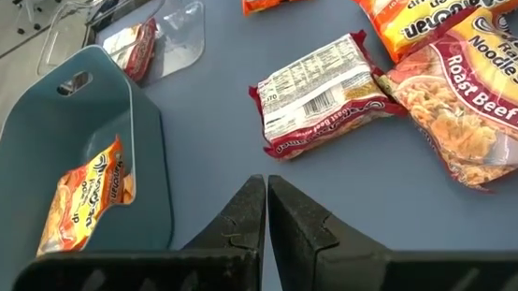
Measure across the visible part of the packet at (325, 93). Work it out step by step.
Physical span ≈ 12.0 cm
Edge pixels: (262, 119), (381, 71)
Span in the image = sqrt((381 - 262)^2 + (119 - 71)^2) = 128 px
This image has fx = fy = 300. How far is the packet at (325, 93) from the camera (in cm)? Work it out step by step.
Depth = focal length * physical span / span in the image = 300 * 12.0 / 128 = 28.1 cm
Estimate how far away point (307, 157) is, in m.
0.305
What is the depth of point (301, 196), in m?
0.087
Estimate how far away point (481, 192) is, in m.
0.226
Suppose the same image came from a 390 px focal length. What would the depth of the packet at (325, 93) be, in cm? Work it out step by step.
Depth = focal length * physical span / span in the image = 390 * 12.0 / 128 = 36.6 cm
